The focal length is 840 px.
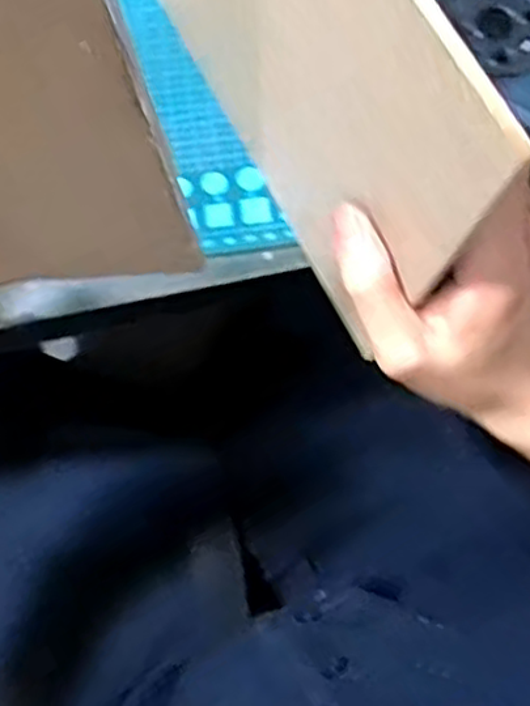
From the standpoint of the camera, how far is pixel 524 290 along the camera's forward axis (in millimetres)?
301

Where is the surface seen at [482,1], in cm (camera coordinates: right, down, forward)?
(11.0, -17.8, 41.8)

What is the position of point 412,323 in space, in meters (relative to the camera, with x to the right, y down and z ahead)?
(0.054, -0.011, 0.312)

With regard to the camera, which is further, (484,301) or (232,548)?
(232,548)

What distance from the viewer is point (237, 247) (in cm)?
40.1

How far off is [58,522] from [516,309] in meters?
0.371

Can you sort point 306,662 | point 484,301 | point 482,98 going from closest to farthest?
1. point 482,98
2. point 484,301
3. point 306,662

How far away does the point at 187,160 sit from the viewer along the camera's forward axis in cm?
41.5

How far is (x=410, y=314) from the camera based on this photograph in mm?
311

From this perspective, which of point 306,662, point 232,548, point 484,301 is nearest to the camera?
point 484,301

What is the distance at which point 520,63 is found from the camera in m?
0.413

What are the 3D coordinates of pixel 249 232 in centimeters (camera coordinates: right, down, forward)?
(-0.8, -5.9, 40.4)

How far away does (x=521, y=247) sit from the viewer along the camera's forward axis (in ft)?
0.948

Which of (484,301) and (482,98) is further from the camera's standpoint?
(484,301)

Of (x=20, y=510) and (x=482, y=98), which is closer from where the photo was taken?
(x=482, y=98)

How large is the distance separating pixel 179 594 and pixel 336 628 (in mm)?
158

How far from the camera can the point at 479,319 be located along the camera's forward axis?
0.303 m

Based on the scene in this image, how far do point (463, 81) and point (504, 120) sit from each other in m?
0.015

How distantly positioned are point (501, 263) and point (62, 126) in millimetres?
153

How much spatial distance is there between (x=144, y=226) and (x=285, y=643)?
22.2 centimetres

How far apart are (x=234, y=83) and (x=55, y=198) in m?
0.134

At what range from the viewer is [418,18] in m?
0.223

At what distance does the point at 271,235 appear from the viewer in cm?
40.4
